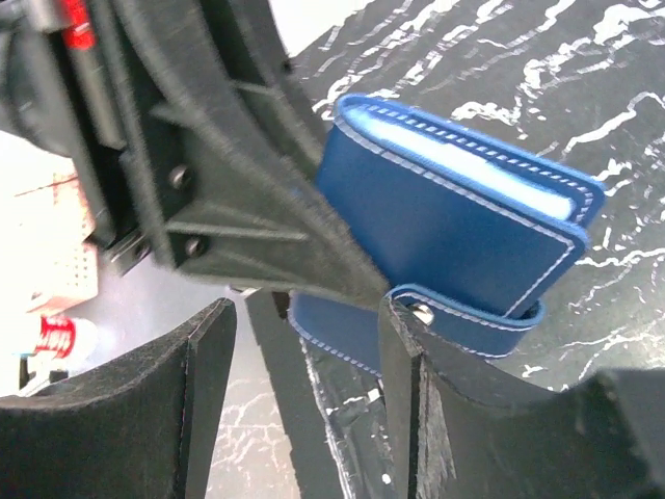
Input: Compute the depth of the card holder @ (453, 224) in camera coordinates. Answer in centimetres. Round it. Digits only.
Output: 12
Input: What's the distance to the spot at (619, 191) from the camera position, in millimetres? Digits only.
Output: 379
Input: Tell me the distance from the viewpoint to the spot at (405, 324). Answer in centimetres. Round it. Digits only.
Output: 11
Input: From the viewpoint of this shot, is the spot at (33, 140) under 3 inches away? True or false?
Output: false
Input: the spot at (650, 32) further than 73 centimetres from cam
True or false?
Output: false
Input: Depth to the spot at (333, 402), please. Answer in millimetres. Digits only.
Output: 460
